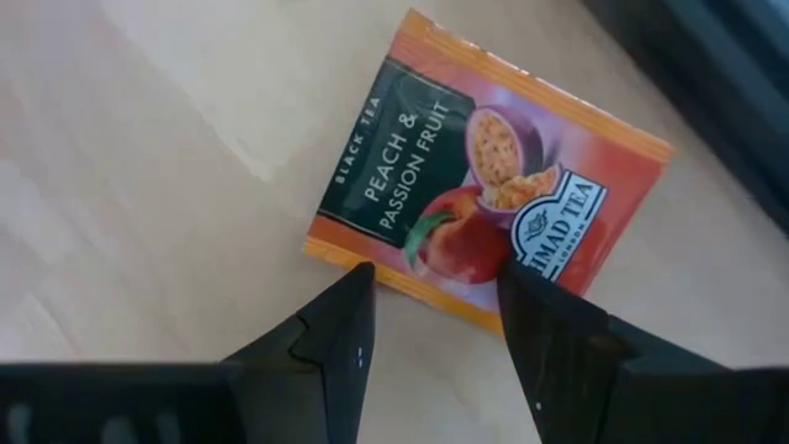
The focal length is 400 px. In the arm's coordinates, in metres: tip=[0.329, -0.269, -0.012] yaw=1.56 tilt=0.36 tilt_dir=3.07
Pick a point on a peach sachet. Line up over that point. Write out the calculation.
Peach sachet: pixel (486, 185)
Where the gripper would land: (434, 288)
Error right in the image: about 0.010 m
Error up in the image: about 0.026 m
Image right, in the arm's axes = (cos(yaw), sin(yaw)) = (cos(1.56), sin(1.56)) = (0.011, 1.000)
Image up, in the arm's axes = (-sin(yaw), cos(yaw)) = (-1.000, 0.011)
Move = error right * image right + error up * image up = 0.010 * (0.011, 1.000) + 0.026 * (-1.000, 0.011) = (-0.026, 0.010) m
New position = tip + move = (0.329, -0.269) + (-0.026, 0.010) = (0.303, -0.259) m
Length of the move = sqrt((-0.026)^2 + 0.010^2) = 0.028 m
Lined up before moving (within 0.02 m)? 0.028 >= 0.02, so no
